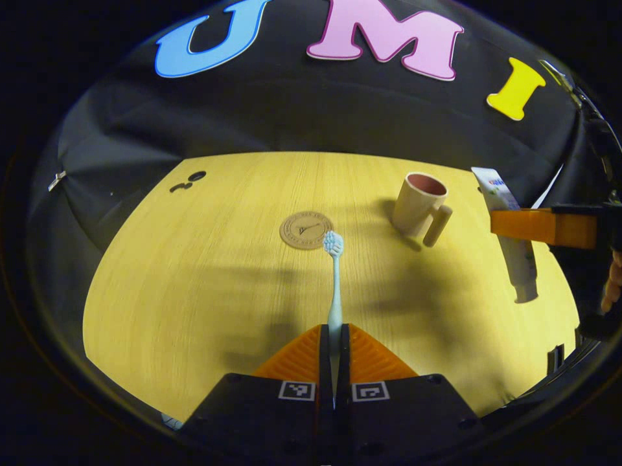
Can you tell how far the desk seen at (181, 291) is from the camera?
Roughly 25.0 centimetres.
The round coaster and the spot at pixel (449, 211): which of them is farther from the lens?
The round coaster.
